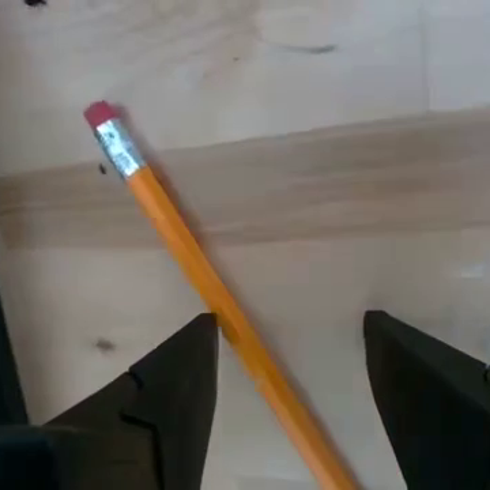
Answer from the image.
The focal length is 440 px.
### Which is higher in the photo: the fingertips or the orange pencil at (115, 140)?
In the photo, the orange pencil at (115, 140) appears higher than the fingertips.

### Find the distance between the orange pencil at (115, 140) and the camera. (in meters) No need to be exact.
I'd estimate 0.12 m.

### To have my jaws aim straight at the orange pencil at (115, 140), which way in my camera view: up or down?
The answer is up.

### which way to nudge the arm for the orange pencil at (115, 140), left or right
For the orange pencil at (115, 140), it's left.

